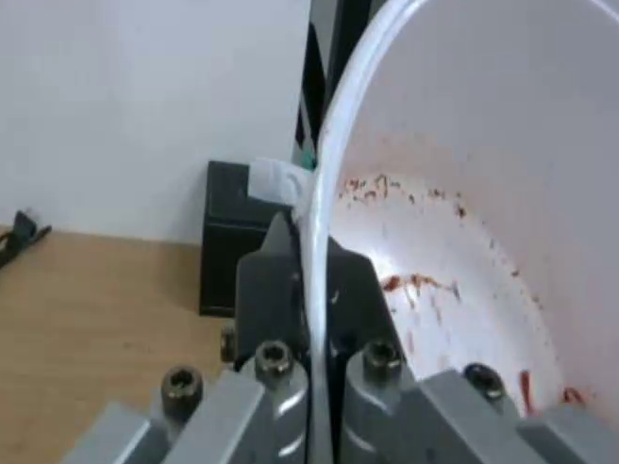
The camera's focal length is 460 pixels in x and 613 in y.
**Question:** I need to know: is the surface at (166,311) over 900mm from the camera? Return JSON.
**Answer:** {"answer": false}

**Question:** Estimate the camera's range to the surface at (542,196). (in mm) Return JSON.
**Answer:** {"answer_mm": 240}

**Question:** Depth of the surface at (74,0) from the viewer, in mm? Return JSON.
**Answer:** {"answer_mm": 487}

